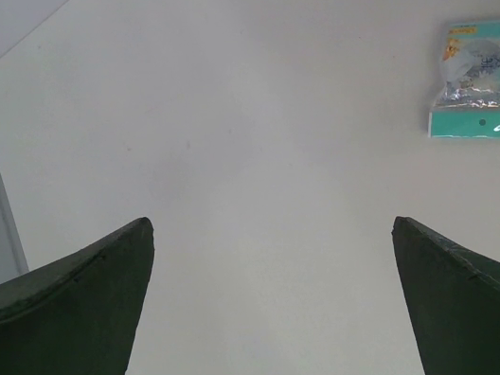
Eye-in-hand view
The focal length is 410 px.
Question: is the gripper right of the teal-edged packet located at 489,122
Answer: Nope

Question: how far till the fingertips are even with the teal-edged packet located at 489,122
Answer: 147 millimetres from the fingertips.

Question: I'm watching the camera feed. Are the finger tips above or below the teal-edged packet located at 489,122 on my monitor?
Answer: The finger tips appear below the teal-edged packet located at 489,122 in the image.

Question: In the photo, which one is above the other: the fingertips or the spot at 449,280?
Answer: In the photo, the fingertips are above the spot at 449,280.

